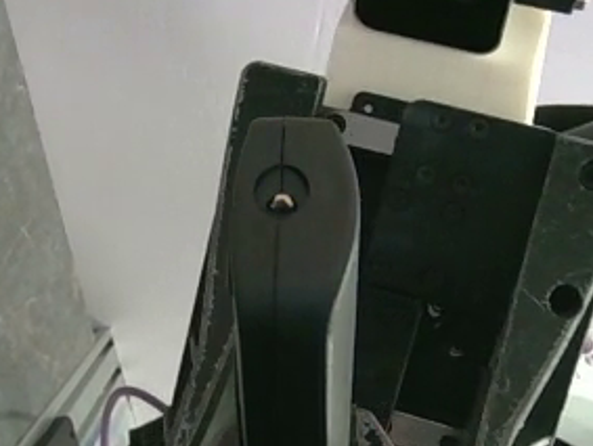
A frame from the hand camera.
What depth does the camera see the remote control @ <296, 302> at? 8.7 cm
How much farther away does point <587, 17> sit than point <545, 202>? 57.2 cm
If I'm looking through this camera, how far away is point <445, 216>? 21.9 cm
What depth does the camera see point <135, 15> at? 76.0 cm
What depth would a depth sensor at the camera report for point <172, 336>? 81.2 cm
